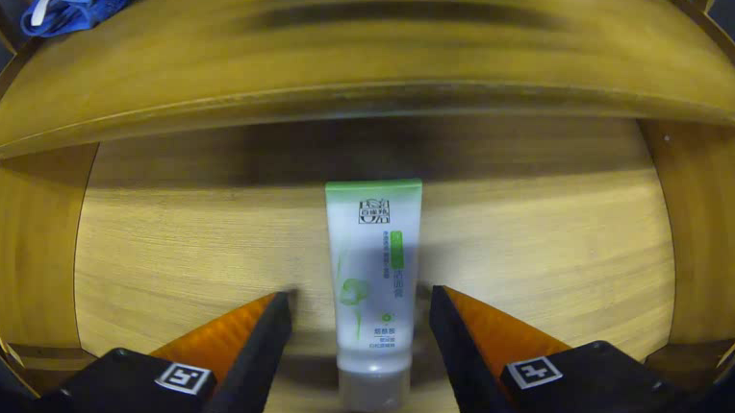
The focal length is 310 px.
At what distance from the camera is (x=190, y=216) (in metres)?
0.17

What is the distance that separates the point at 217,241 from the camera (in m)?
0.17

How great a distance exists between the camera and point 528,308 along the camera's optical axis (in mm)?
150

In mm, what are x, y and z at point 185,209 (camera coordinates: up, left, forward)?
(-5, 111, 170)

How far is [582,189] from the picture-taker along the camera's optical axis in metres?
0.17

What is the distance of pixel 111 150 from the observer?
7.14 inches

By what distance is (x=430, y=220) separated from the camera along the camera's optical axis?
6.56 inches

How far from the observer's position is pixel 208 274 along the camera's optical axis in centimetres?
16.1

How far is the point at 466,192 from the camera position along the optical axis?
0.17 metres

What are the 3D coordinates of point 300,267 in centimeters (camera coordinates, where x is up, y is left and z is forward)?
(-3.8, 3.5, 16.2)

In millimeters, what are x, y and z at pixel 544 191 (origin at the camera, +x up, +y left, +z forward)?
(8, -106, 167)

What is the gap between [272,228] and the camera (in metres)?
0.17

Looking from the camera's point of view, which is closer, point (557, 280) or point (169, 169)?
point (557, 280)

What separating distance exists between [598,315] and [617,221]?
71 millimetres

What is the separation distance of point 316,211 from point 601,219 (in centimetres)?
17.8

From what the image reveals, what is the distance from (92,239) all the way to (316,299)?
0.18 meters

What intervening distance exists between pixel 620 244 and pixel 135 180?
330 mm

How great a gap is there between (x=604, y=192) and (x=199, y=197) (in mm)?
259

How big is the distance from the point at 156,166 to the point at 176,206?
39 millimetres
